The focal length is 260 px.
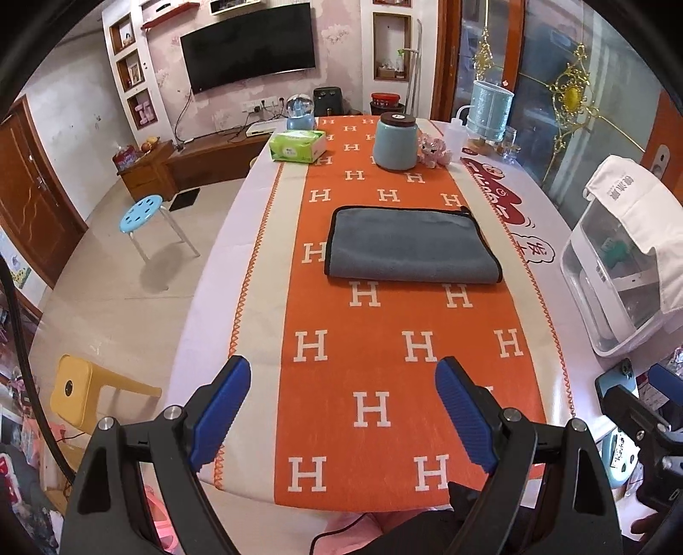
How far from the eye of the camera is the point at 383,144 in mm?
566

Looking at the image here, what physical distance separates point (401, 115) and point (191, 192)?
2.15 metres

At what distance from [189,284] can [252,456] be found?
4.612 feet

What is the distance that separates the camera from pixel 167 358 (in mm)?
1131

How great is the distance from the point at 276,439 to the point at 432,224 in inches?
17.58

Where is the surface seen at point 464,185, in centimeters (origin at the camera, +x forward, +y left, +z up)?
(57.9, -31.7, 26.4)

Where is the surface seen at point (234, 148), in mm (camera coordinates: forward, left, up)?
(1794, 858, 1144)

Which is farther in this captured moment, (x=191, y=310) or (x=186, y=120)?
(x=186, y=120)

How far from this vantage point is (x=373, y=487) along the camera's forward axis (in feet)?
0.80

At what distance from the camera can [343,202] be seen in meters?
0.54

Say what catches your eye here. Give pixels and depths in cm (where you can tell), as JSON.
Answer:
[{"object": "grey towel", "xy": [410, 246], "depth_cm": 44.1}, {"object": "small pink toy", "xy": [433, 147], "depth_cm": 59.0}, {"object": "green tissue box", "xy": [297, 146], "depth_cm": 62.0}, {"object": "blue mesh holder", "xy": [489, 111]}, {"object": "teal jar", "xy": [395, 141], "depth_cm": 54.7}, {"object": "orange H-patterned runner", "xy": [384, 342], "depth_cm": 35.5}]

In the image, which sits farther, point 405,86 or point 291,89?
point 291,89

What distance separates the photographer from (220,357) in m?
0.35

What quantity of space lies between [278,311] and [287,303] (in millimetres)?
20

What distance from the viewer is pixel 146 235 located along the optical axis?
5.628 ft

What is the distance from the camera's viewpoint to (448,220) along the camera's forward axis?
0.48m

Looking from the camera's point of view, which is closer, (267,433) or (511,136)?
(267,433)

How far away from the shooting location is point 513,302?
379 mm
